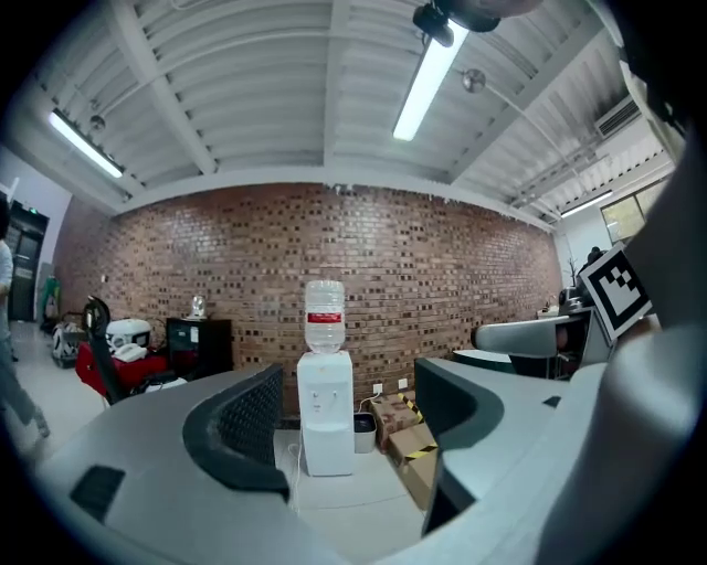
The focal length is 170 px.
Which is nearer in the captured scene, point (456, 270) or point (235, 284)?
point (235, 284)

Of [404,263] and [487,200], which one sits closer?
[404,263]

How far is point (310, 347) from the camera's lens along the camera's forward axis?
932 mm

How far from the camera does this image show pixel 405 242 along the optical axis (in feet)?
5.446

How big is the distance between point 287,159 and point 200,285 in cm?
167.2

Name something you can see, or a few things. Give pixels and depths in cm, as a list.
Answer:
- dispenser (328, 411): 80.9 cm

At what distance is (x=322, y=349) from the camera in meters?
0.909

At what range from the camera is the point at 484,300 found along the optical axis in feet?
5.630

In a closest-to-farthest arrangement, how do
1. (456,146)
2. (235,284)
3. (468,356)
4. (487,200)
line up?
(468,356) → (235,284) → (456,146) → (487,200)

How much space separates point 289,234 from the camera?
1.491 metres

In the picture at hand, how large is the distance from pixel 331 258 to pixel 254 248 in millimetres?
738

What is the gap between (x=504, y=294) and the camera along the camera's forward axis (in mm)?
1796

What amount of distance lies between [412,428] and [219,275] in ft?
6.783

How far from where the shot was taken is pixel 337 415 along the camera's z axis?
80.8 cm

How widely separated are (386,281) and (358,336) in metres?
0.564

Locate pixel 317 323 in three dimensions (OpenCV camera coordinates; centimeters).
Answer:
(-18.9, 24.2, 90.5)

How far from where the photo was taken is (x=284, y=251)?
1.460 meters

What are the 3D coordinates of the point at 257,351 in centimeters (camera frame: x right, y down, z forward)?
(-81.8, 62.2, 128.7)
